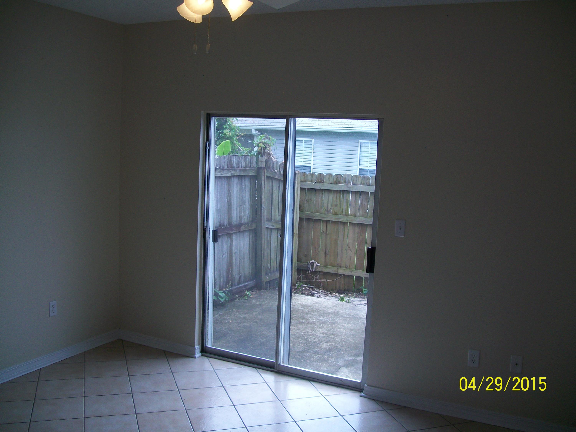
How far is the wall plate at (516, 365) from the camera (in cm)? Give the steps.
Opposite edges: (516, 355), (516, 373)
Actual size ~ 11.4 cm
Size in the image = 373 - 355 = 18 px
Focal length ~ 570 px
Depth = focal length * actual size / size in the image = 570 * 11.4 / 18 = 361.0 cm
